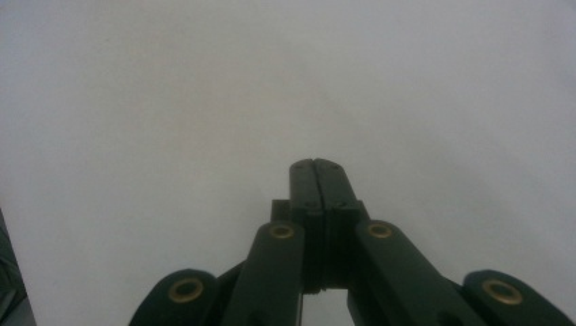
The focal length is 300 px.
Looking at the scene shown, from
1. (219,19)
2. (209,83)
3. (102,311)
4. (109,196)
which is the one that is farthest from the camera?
(219,19)

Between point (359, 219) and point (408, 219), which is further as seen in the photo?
point (408, 219)

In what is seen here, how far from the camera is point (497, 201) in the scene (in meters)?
0.160

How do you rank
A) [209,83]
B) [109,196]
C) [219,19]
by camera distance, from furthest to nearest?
1. [219,19]
2. [209,83]
3. [109,196]

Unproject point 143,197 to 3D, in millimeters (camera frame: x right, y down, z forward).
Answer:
(-78, 19, 160)

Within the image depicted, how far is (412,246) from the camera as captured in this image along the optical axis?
0.217 feet

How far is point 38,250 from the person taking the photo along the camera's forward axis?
0.487ft

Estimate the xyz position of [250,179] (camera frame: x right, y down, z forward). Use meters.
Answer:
(-0.020, 0.010, 0.164)

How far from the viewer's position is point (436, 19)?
210 mm

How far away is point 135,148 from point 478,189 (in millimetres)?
196

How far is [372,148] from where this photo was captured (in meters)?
0.171

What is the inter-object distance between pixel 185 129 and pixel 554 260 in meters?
0.209

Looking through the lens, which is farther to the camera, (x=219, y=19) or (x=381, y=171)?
(x=219, y=19)

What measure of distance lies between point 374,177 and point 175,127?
0.391 feet

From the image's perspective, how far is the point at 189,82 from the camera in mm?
189

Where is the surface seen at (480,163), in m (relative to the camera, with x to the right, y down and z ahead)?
(0.111, 0.001, 0.168)

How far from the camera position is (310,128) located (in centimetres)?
17.6

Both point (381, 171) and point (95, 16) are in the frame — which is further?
point (95, 16)

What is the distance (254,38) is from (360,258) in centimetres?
17.7

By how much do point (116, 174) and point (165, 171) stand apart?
0.027 meters

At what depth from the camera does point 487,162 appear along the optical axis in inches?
6.64

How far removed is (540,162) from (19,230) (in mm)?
287

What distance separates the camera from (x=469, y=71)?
0.633ft
